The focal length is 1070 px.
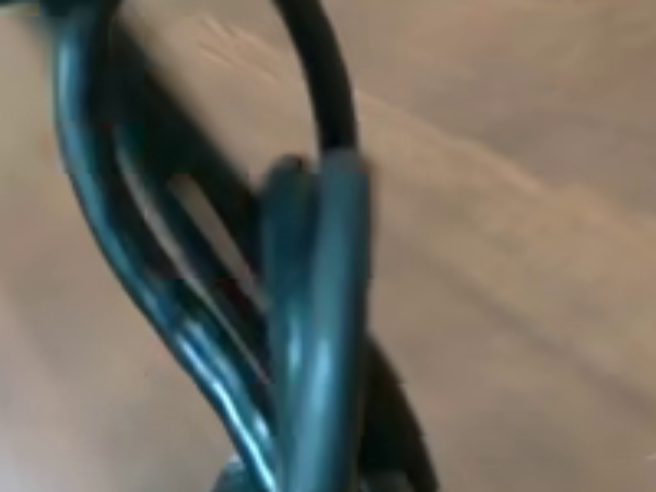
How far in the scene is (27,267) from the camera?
834mm

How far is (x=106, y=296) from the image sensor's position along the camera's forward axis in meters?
0.740

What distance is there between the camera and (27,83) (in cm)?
96.3

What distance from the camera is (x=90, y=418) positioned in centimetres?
65.8

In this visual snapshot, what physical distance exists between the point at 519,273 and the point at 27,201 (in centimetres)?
51.5

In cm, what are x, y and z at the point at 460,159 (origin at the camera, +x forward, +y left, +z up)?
(62.3, -7.8, 5.2)

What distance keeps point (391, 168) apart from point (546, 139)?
0.103 metres

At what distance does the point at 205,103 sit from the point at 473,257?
1.161 feet

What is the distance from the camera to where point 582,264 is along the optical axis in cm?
51.9

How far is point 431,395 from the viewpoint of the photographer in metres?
0.520

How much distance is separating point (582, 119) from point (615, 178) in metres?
0.056

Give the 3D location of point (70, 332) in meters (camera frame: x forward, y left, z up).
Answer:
(0.735, 0.174, -0.057)

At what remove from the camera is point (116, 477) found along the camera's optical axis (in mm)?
610

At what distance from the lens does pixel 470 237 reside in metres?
0.577

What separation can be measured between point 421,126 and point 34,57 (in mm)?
446

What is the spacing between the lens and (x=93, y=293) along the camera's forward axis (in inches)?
29.59

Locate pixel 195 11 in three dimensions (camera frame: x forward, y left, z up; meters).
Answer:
(0.986, 0.125, 0.220)

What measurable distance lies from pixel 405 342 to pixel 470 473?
0.092m
